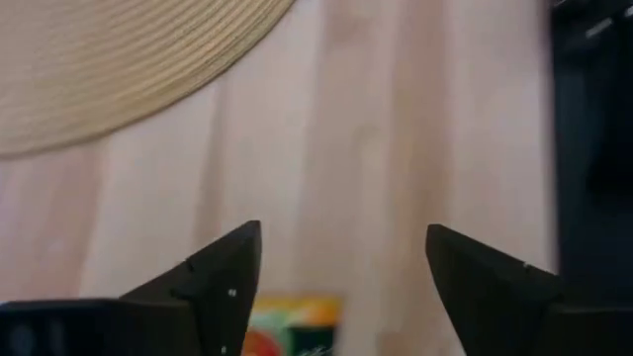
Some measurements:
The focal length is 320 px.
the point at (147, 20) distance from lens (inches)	8
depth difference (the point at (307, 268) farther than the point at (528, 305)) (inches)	5
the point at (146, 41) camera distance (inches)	8
